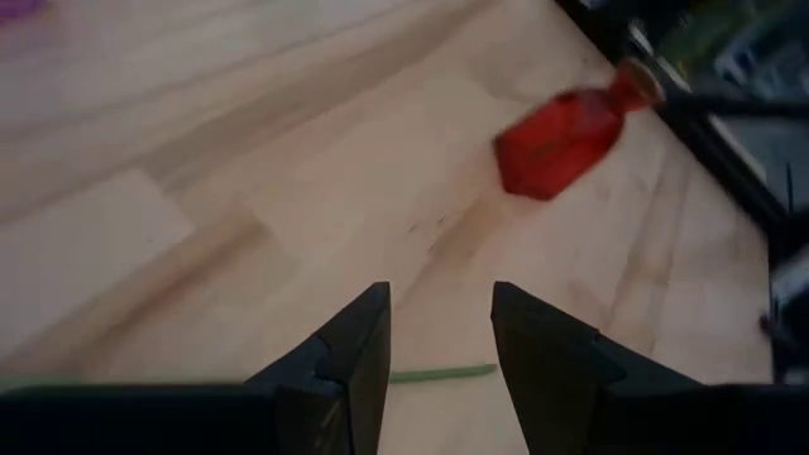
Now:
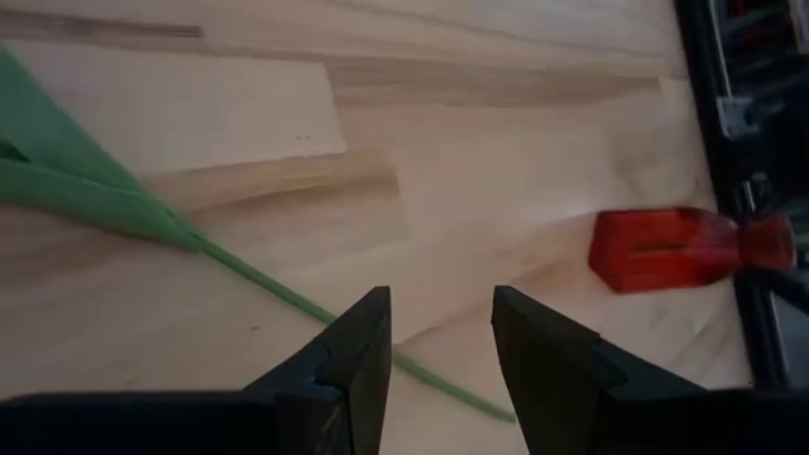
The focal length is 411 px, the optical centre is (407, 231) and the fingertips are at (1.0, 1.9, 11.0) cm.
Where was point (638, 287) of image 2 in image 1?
[563, 183]
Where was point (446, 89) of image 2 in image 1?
[275, 119]
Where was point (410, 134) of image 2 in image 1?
[257, 179]
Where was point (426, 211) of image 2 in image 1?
[309, 236]
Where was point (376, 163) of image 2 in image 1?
[234, 223]
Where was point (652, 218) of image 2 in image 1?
[539, 118]
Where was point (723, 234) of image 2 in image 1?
[599, 100]
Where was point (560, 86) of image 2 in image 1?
[395, 52]
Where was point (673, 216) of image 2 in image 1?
[556, 108]
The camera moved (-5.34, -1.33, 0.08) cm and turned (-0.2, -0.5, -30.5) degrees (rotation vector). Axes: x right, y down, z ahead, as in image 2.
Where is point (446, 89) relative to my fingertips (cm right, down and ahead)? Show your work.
Same point in image 1: (275, 119)
Lens distortion: small
With the camera's turn undone = (275, 119) rotated by (0.2, 0.5, 30.5) degrees = (354, 67)
Parallax in x = 354 − 446 = -92 px
Pixels from centre = 354 − 407 = -53 px
Depth = (focal length × move right − pixels from centre × move ahead) / parallax = (411 × (-5.34) − (-53) × 0.08) / (-92) = (-2194.74 − (-4.24)) / (-92) = -2190.5 / (-92) = 23.8 cm
Right of the camera = (x − centre x) × depth / focal length = (446 − 407) × 23.8 / 411 = 2.3 cm
Down from the camera = (y − centre y) × depth / focal length = (89 − 231) × 23.8 / 411 = -8.2 cm
From the fingertips = (right, down, depth) − fingertips = (2.3, -8.2, 23.8) − (1.0, 1.9, 11.0) = (1.3, -10.1, 12.8) cm
Between the fingers? no
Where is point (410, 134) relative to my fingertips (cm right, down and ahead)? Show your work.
Same point in image 1: (257, 179)
Lens distortion: small
With the camera's turn undone = (257, 179) rotated by (0.2, 0.5, 30.5) degrees = (308, 110)
Parallax in x = 308 − 410 = -102 px
Pixels from centre = 308 − 407 = -99 px
Depth = (focal length × move right − pixels from centre × move ahead) / parallax = (411 × (-5.34) − (-99) × 0.08) / (-102) = (-2194.74 − (-7.92)) / (-102) = -2186.82 / (-102) = 21.4 cm
Right of the camera = (x − centre x) × depth / focal length = (410 − 407) × 21.4 / 411 = 0.2 cm
Down from the camera = (y − centre y) × depth / focal length = (134 − 231) × 21.4 / 411 = -5.1 cm
From the fingertips = (right, down, depth) − fingertips = (0.2, -5.1, 21.4) − (1.0, 1.9, 11.0) = (-0.8, -7.0, 10.4) cm
Between the fingers? no
